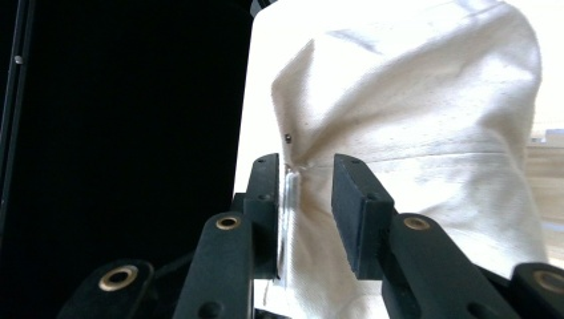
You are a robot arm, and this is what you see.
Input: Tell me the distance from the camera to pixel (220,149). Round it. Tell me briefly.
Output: About 121cm.
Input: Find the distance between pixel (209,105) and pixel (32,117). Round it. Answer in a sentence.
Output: It's about 56cm.
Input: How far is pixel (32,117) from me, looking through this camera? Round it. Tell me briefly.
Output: Looks like 86cm.
